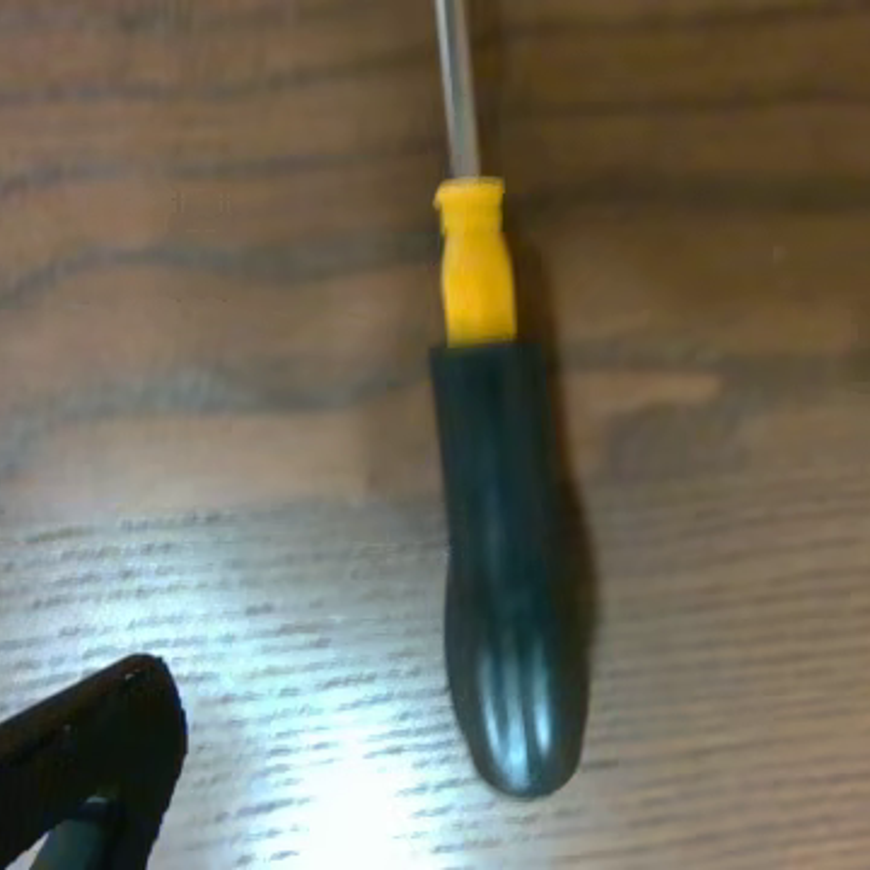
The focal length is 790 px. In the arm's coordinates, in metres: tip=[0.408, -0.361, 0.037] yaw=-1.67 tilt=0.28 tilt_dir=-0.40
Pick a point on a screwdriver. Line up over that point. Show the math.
Screwdriver: at (511, 583)
Where the gripper would land: (518, 625)
Gap right in the image ~ -0.002 m
Gap up in the image ~ 0.006 m
Image right, in the arm's axes = (cos(yaw), sin(yaw)) = (cos(-1.67), sin(-1.67)) = (-0.099, -0.995)
Image up, in the arm's axes = (-sin(yaw), cos(yaw)) = (0.995, -0.099)
Move = gap right * image right + gap up * image up = -0.002 * (-0.099, -0.995) + 0.006 * (0.995, -0.099) = (0.006, 0.001) m
Goal = tip + move = (0.408, -0.361) + (0.006, 0.001) = (0.414, -0.360) m
Distance to move = sqrt(0.006**2 + 0.001**2) = 0.006 m
Lined up already (within 0.02 m)? 0.006 < 0.02, so yes
